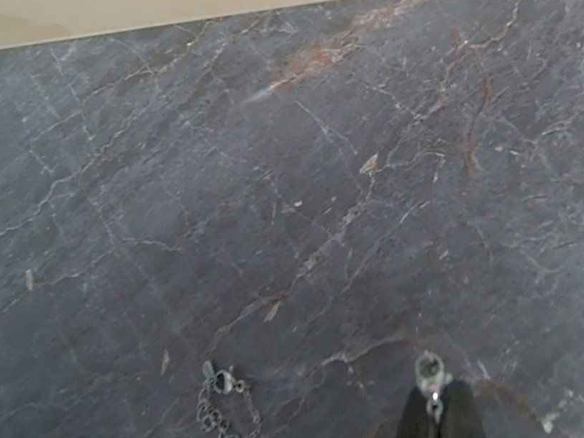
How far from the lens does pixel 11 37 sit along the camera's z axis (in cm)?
19.4

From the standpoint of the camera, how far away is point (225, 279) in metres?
0.15

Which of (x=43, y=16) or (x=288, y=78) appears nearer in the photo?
(x=288, y=78)

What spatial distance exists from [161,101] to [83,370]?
7.8cm

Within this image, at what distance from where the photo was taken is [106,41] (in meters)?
0.19

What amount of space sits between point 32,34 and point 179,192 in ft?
0.26

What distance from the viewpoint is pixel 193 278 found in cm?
15.9

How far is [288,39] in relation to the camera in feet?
0.53

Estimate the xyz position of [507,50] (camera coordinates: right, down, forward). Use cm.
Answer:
(6.4, -4.7, 13.1)

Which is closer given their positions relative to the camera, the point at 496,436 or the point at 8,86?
the point at 496,436

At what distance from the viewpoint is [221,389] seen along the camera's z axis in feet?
0.49

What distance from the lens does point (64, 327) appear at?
0.17 m

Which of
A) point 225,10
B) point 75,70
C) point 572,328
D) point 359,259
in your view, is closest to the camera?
point 572,328

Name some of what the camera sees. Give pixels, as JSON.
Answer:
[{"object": "necklace", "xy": [220, 383]}]

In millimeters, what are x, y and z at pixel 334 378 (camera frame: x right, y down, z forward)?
(13, 39, 138)

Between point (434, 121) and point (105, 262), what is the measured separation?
108 mm

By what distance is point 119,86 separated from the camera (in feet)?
0.60
